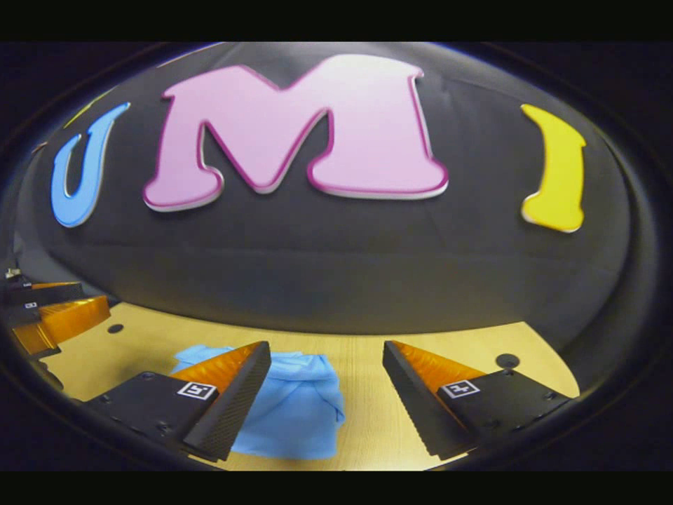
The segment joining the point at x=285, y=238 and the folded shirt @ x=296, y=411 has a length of 28.8 cm.
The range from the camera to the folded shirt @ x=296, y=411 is 21.7 cm.
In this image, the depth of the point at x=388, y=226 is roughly 26.1 cm.
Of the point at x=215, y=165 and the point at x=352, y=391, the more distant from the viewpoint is the point at x=352, y=391.
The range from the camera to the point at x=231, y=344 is 37.6 cm.
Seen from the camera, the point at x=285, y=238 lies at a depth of 27.5 cm.
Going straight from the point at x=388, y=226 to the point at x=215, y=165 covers 23.5 cm.
